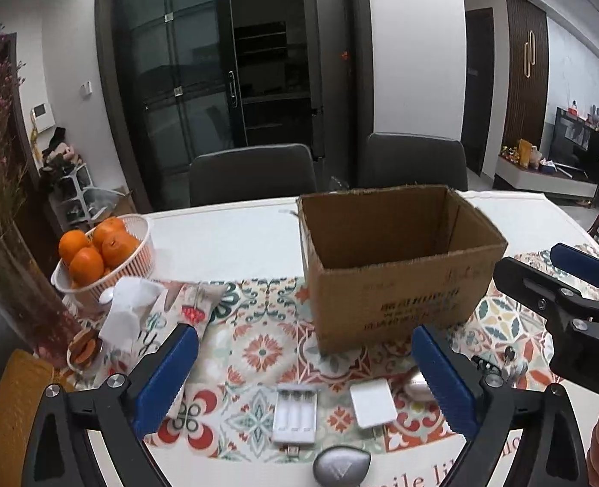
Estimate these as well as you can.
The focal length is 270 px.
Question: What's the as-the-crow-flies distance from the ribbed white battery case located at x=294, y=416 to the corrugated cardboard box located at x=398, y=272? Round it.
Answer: About 19 centimetres.

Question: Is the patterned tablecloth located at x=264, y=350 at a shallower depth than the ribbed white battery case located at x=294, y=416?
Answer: No.

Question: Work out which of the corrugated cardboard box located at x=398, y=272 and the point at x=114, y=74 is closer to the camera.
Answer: The corrugated cardboard box located at x=398, y=272.

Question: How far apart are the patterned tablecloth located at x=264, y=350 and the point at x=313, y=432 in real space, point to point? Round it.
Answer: About 13 centimetres.

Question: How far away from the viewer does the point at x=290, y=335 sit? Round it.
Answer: About 35 centimetres.

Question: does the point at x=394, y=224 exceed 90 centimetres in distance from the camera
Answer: No.

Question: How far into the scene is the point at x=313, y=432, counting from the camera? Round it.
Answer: About 22 centimetres.

